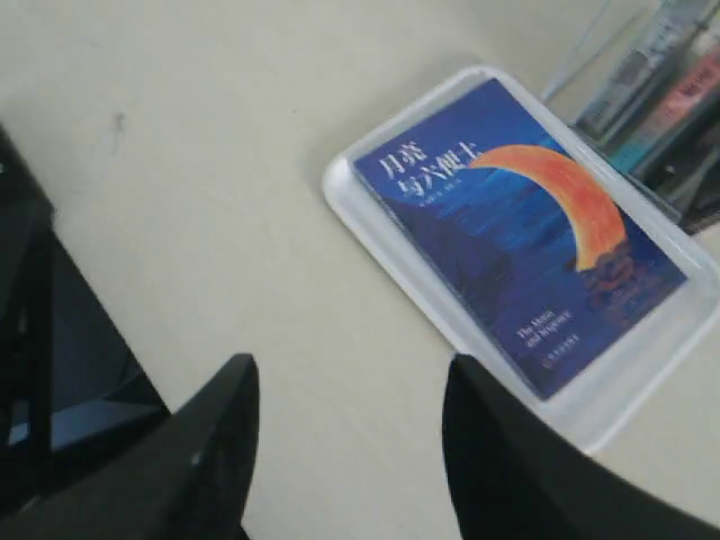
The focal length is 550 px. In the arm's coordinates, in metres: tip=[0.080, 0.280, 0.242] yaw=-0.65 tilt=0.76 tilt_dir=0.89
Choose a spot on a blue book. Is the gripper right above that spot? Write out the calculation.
Blue book: at (548, 264)
Going straight down, the gripper lands at: (336, 454)
Error right in the image ≈ 0.147 m
Error up in the image ≈ 0.128 m
Image right, in the arm's axes = (cos(yaw), sin(yaw)) = (cos(-0.65), sin(-0.65)) = (0.796, -0.605)
Image up, in the arm's axes = (-sin(yaw), cos(yaw)) = (0.605, 0.796)
Move = error right × image right + error up × image up = 0.147 × (0.796, -0.605) + 0.128 × (0.605, 0.796) = (0.194, 0.013) m
Target = tip + move = (0.080, 0.280) + (0.194, 0.013) = (0.274, 0.293) m
Length of the move = √(0.194² + 0.013²) = 0.194 m
Lined up (within 0.02 m)? 0.194 ≥ 0.02, so no
